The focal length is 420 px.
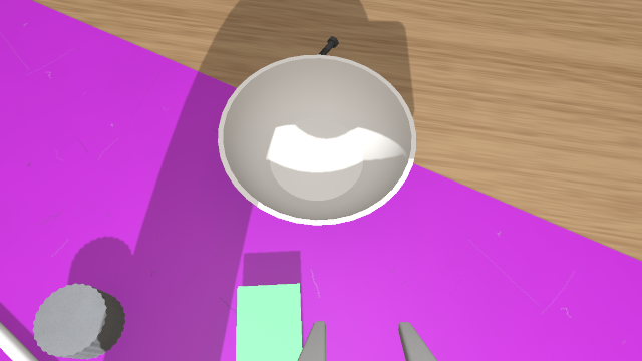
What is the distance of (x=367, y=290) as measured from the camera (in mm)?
250

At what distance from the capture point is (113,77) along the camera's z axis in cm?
31.0

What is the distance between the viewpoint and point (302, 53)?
1.074ft

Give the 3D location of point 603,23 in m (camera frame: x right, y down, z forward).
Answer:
(0.237, -0.132, 0.353)

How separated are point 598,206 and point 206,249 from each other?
257 millimetres

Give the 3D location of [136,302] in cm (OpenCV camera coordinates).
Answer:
(-10.6, 7.0, 24.2)

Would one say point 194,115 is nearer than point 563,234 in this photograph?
No

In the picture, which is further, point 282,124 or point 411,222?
point 282,124

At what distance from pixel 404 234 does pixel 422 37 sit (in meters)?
0.169

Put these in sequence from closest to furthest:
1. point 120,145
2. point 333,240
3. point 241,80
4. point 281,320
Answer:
point 281,320 → point 333,240 → point 120,145 → point 241,80

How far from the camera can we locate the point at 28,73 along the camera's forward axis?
30.9 centimetres

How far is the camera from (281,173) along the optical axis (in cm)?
27.6

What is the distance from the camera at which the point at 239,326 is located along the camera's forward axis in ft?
0.727

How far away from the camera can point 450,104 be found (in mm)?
311

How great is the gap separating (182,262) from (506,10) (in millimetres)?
324

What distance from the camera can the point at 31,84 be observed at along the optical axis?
0.304 meters

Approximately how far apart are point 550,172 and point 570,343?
0.364 feet
